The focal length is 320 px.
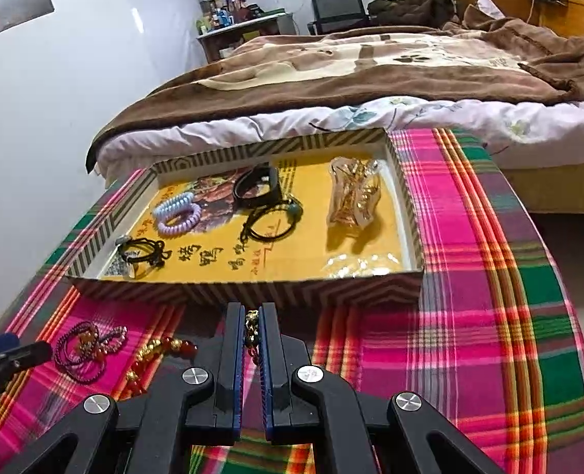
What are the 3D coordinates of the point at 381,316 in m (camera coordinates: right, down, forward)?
(0.063, 0.055, 0.209)

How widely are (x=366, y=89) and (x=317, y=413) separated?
78.6cm

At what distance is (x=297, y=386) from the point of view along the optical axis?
7.5 centimetres

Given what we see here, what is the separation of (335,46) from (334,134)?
1134 mm

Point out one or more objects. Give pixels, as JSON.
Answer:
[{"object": "gold chain", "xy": [251, 333]}, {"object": "bed", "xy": [353, 84]}]

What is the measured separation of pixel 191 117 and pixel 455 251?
0.753m

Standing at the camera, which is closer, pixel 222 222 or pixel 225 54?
pixel 222 222

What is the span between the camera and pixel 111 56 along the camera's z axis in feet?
4.654

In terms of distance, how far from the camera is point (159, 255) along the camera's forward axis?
29.6 cm

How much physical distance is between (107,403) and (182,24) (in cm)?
274.3

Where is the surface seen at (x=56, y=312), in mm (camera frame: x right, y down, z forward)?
(-255, 86, 270)

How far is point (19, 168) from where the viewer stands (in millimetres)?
984

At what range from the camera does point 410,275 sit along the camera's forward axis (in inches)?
7.47

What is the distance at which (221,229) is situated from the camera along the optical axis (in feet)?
1.038

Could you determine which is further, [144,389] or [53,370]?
[53,370]

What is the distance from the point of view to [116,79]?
58.47 inches

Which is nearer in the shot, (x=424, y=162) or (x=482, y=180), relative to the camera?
(x=482, y=180)

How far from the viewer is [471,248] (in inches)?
9.23
